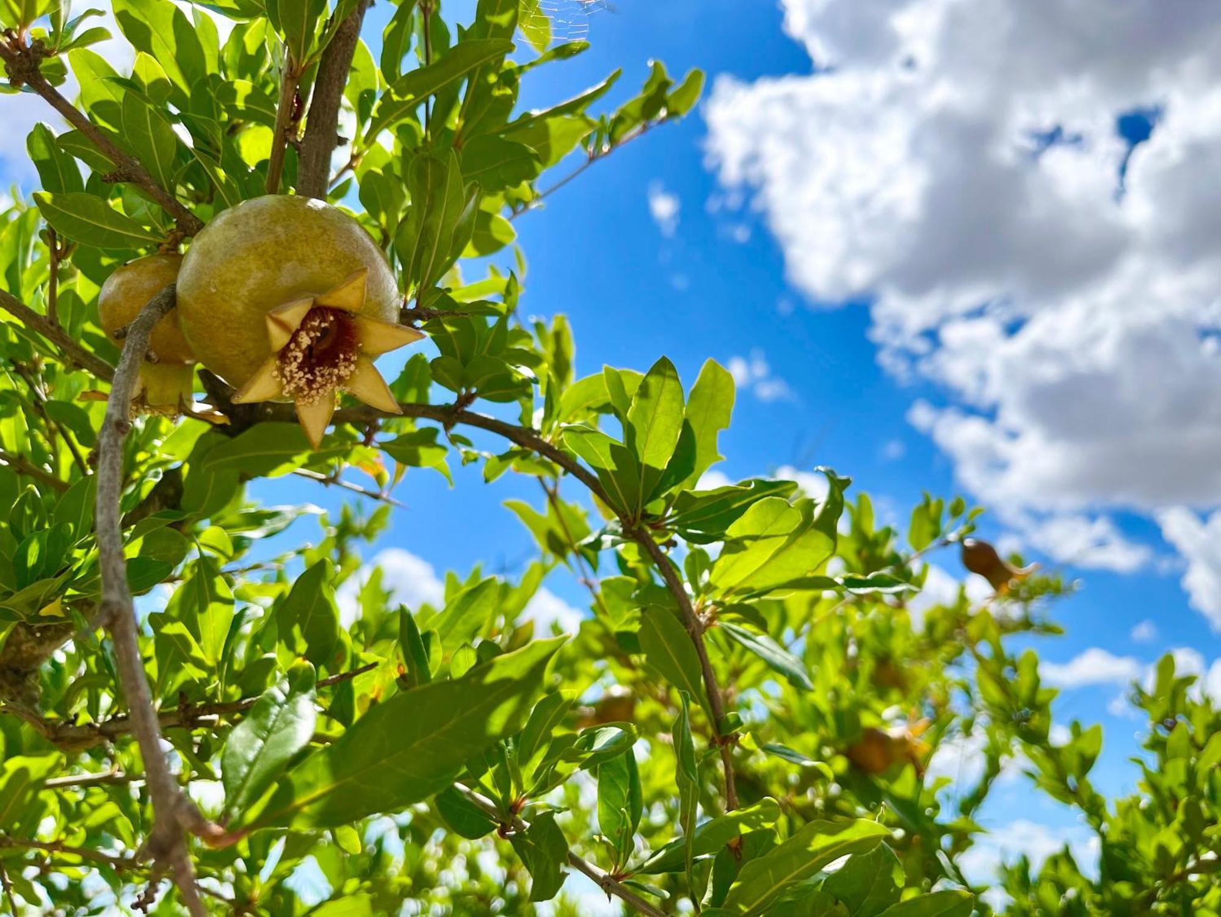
Query: Would the glossy green leaf at pixel (410, 743) make it through a 1 centimetre-wide passage? Answer yes or no.
Result: No.
Query: What's the distance to the unripe green pomegranate at pixel (290, 305) from the camera position?
Result: Approximately 34.4 centimetres.
Query: What is the longest dimension of the dark brown flower center at pixel (318, 355)?
Result: Approximately 2.9 centimetres.
Query: will need to grip the dark brown flower center at pixel (318, 355), how wide is it
Result: Approximately 2.1 centimetres.
Query: With the gripper opened to 10 centimetres, will the unripe green pomegranate at pixel (290, 305) fit between the fingers? Answer yes or no.
Result: Yes.
